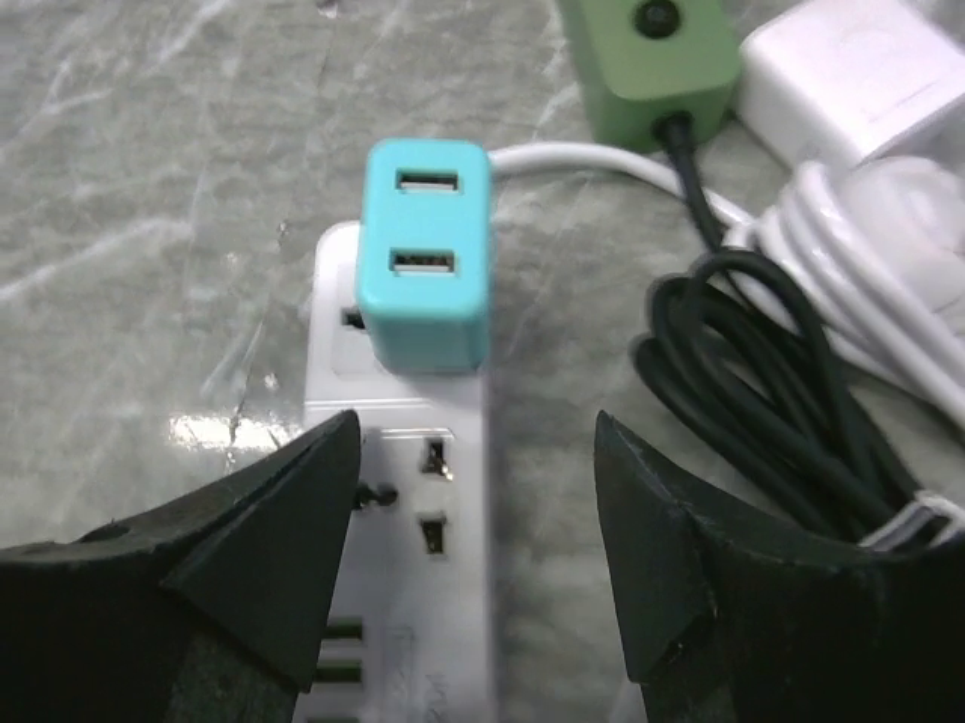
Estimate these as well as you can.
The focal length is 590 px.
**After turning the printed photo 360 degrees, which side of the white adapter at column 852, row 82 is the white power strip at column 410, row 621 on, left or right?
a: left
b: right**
a

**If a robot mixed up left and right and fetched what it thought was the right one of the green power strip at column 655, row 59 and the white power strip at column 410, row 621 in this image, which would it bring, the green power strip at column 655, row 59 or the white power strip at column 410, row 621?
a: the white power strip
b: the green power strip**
a

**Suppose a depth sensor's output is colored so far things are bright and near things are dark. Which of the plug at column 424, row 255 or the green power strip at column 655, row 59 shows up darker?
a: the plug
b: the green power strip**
a

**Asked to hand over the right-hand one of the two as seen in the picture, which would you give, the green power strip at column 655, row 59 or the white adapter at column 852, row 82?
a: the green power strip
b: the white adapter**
b

